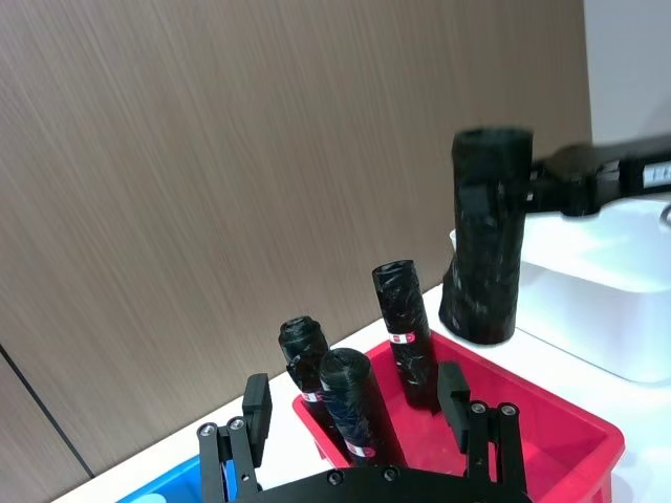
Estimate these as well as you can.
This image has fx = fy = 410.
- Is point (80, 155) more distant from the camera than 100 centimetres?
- No.
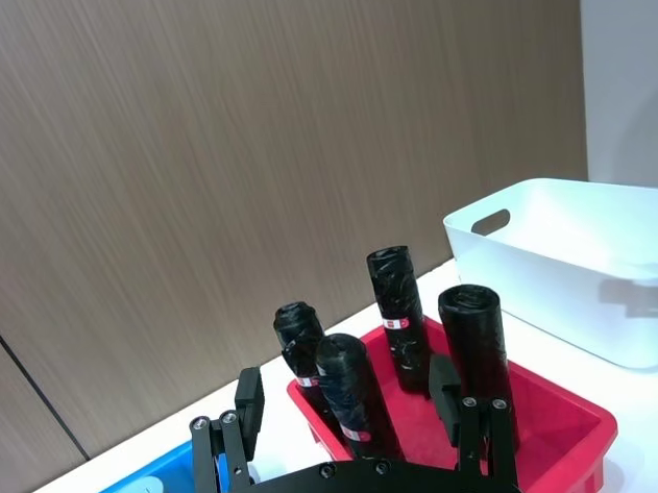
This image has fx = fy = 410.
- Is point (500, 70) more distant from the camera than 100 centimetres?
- No.
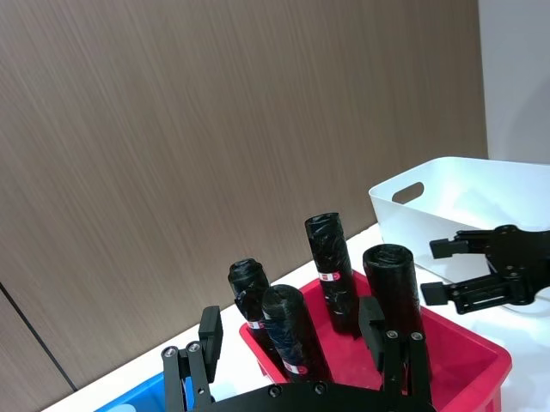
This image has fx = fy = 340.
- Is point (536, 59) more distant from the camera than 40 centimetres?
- Yes.
